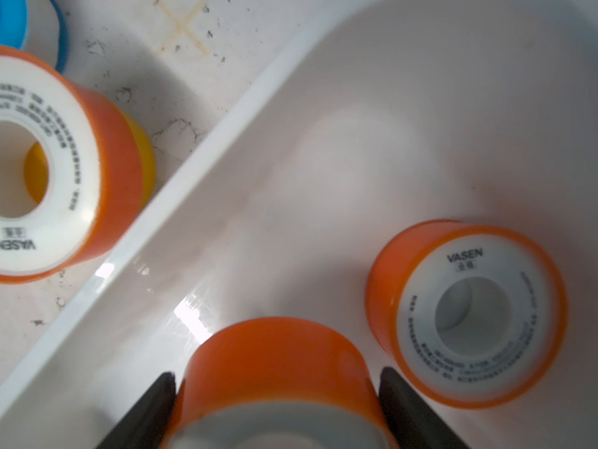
The depth of pixel x=354, y=310 is 0.14 meters.
The camera is separated from pixel x=91, y=408 by 0.13 meters.
The range from the camera to pixel x=310, y=235 is 0.13 meters.
Seen from the camera, of pixel x=391, y=413 and pixel x=523, y=307 the further one is pixel x=523, y=307.
Pixel x=149, y=127 lies at roughly 0.12 meters from the camera.
The photo places pixel x=333, y=179 at a depth of 0.13 meters.
The estimated distance from pixel x=149, y=127 to pixel x=310, y=235 is 0.09 meters.
